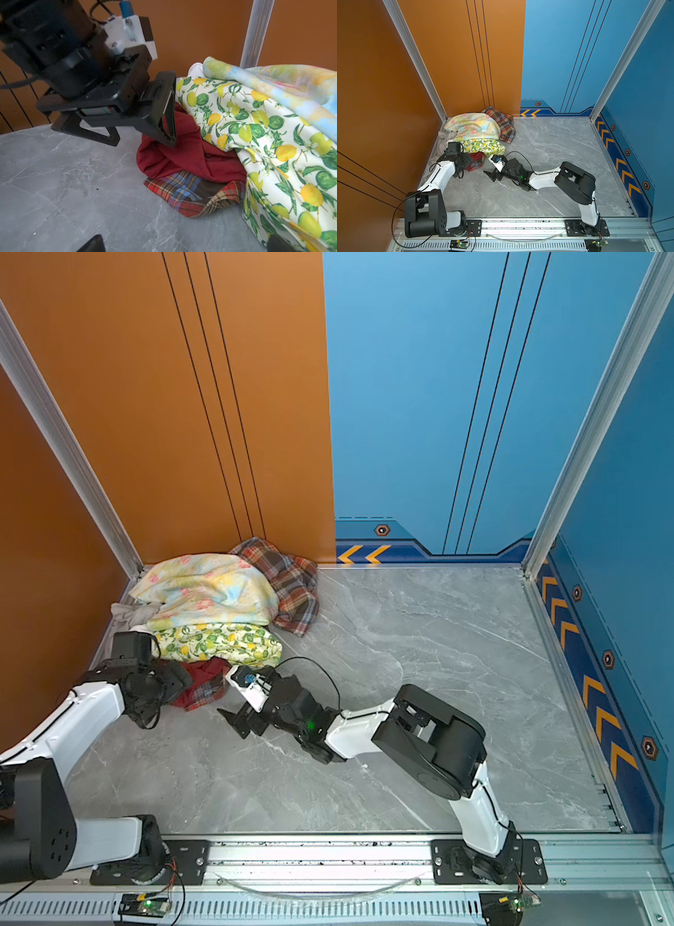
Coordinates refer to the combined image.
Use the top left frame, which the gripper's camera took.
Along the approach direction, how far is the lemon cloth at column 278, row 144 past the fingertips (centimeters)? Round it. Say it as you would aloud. Thirteen centimetres.
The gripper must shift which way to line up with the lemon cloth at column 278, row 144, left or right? Right.
